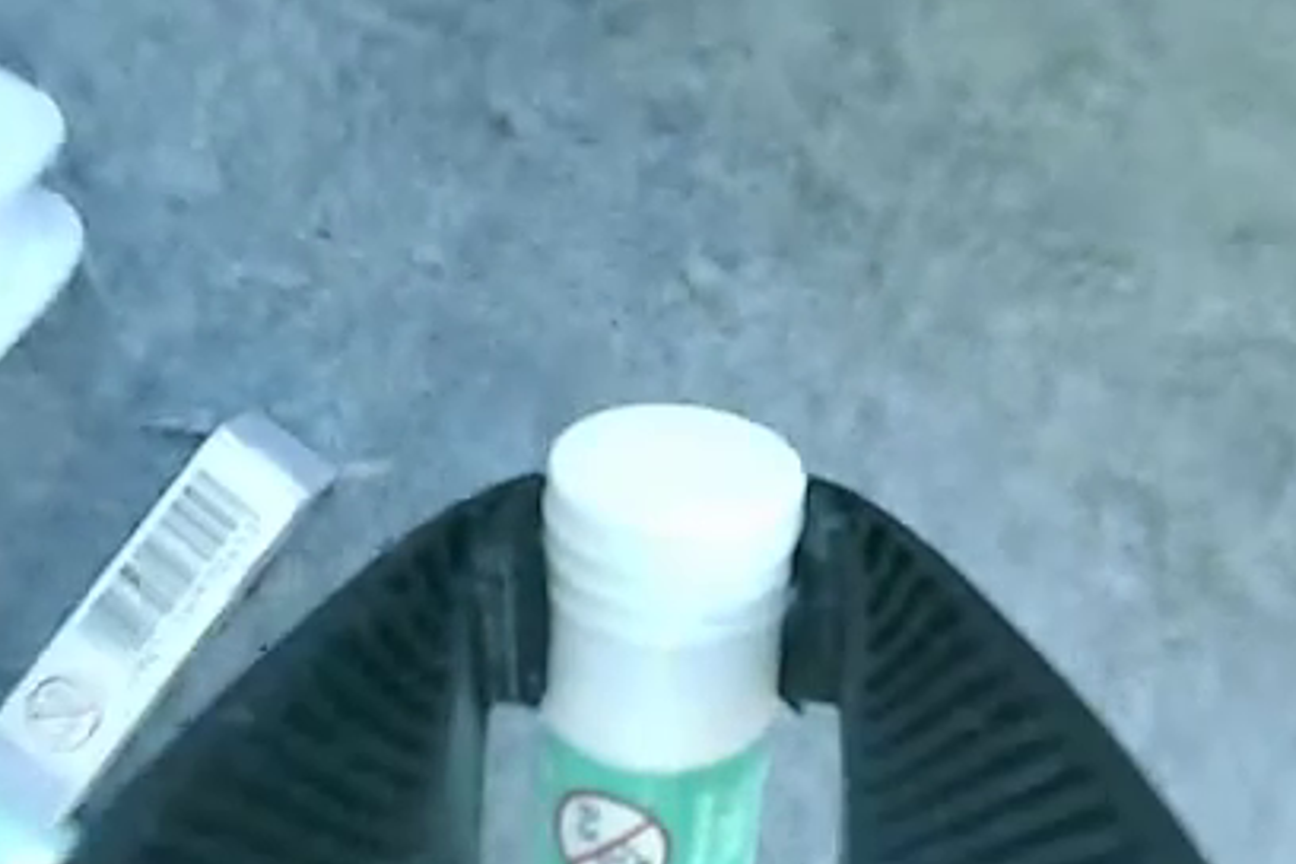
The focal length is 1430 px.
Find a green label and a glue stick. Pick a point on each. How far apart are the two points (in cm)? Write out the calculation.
Green label: pixel (646, 849), depth ≈ 12.2 cm
Glue stick: pixel (675, 506), depth ≈ 11.3 cm
Difference across the image ≈ 3.1 cm
Depth difference = 12.2 - 11.3 = 0.9 cm
Total distance = √(difference across the image² + depth difference²) = √(3.1² + 0.9²) = 3.2 cm
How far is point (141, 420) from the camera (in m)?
0.21
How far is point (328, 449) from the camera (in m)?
0.21
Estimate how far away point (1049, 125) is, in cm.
20.8
